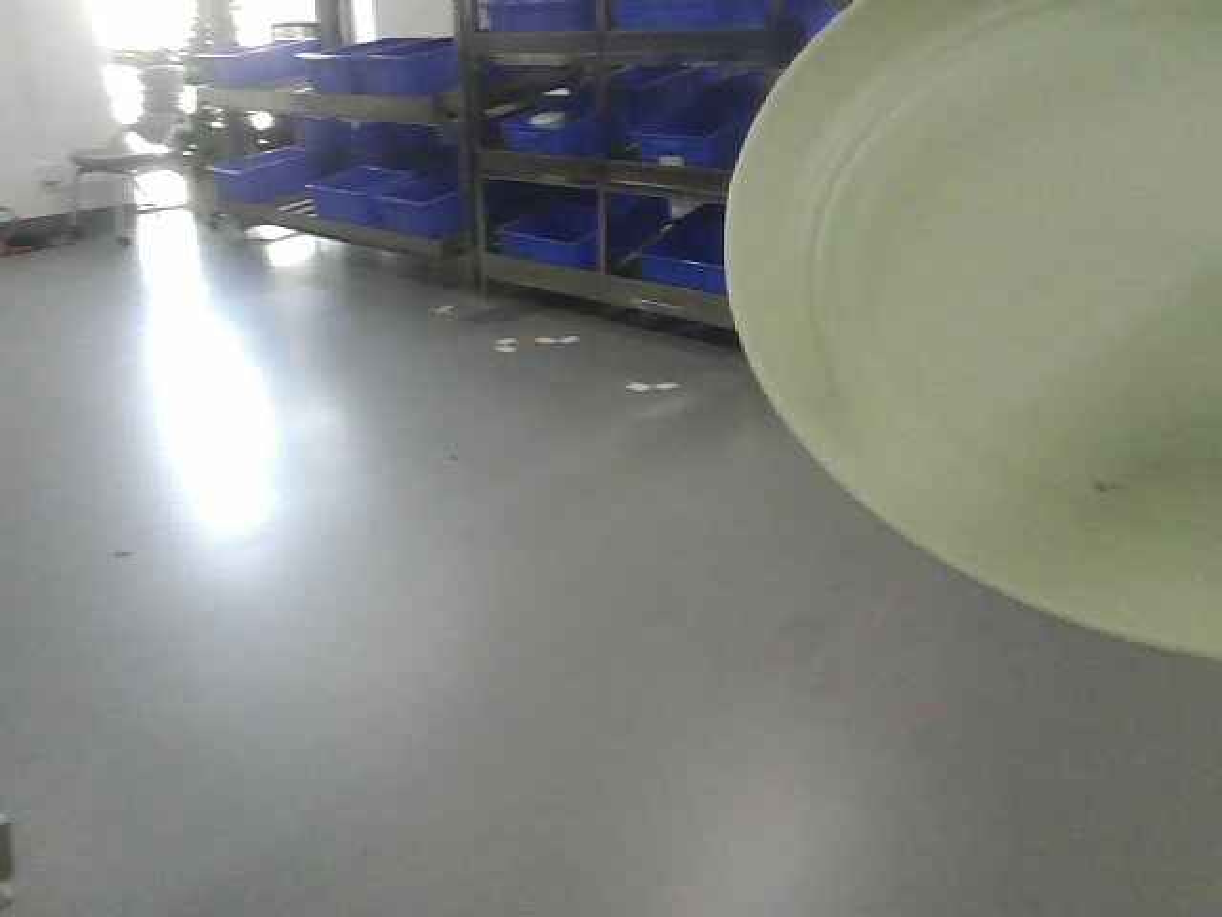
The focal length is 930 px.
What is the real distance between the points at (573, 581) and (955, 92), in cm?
160.8
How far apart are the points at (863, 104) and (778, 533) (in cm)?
172.4
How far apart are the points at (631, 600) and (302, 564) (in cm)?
68.2
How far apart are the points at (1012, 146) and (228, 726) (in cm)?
148.1
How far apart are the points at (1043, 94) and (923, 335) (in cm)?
9.2
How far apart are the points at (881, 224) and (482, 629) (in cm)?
150.6
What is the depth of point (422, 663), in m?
1.589
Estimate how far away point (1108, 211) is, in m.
0.253
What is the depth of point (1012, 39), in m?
0.289
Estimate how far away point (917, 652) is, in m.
1.572
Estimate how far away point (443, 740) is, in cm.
141.9
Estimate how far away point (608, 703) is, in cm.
150.1
